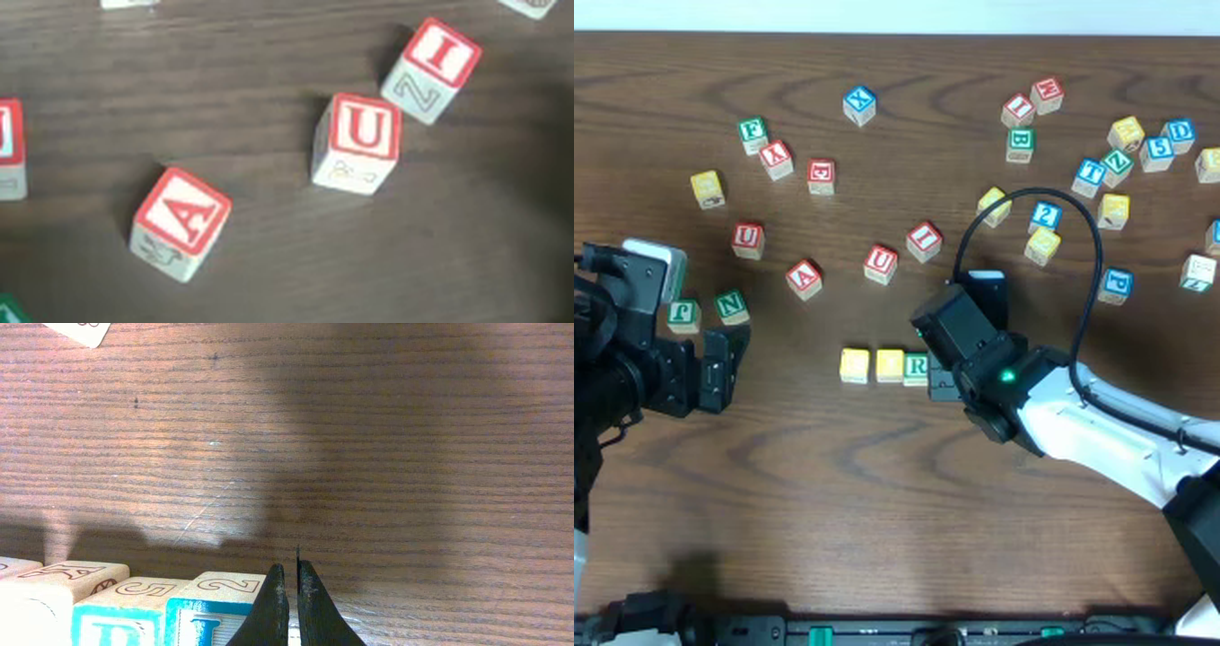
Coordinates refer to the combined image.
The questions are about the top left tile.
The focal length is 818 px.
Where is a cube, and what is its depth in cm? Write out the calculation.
Pixel: (181, 221)
Edge pixels: (150, 265), (205, 184)
Size in pixels = sqrt((205 - 150)^2 + (265 - 184)^2) = 98 px
True size ≈ 4.0 cm
Depth = focal length * true size / size in pixels = 818 * 4.0 / 98 = 33.4 cm
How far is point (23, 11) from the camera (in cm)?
37.5
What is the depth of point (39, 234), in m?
0.338
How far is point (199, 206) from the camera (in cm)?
31.7
